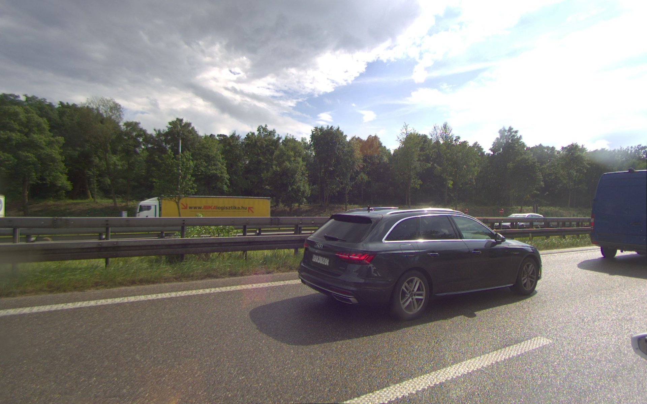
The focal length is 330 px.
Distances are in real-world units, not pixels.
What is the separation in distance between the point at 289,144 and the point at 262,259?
50.2 meters

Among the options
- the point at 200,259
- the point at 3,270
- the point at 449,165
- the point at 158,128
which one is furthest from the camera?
the point at 449,165

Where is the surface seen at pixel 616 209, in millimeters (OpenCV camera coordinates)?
(8489, 132, 9690)

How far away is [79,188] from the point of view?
73174 mm

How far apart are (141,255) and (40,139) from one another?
4818 cm

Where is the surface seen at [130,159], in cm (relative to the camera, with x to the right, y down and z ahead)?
(-3250, -724, 5517)

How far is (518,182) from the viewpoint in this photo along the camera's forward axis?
68.1 metres

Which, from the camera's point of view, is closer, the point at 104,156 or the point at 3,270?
the point at 3,270

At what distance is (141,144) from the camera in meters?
57.7

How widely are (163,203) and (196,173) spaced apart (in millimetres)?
10790

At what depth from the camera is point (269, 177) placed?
54429 mm

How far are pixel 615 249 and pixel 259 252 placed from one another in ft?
33.8

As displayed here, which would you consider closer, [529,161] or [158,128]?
[158,128]

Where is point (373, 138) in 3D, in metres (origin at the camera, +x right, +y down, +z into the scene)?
(10.78, -14.50, 75.58)

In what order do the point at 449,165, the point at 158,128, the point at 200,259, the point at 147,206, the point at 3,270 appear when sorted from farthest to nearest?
1. the point at 449,165
2. the point at 158,128
3. the point at 147,206
4. the point at 200,259
5. the point at 3,270

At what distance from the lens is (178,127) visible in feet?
179

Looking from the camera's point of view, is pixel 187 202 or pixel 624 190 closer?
pixel 624 190

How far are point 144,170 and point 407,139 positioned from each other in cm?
5368

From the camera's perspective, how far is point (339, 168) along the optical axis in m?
58.3

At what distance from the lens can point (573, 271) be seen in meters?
7.47

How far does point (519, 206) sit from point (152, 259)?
7760cm

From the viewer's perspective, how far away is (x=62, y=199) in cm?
5358

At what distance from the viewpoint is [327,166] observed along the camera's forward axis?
6083 cm
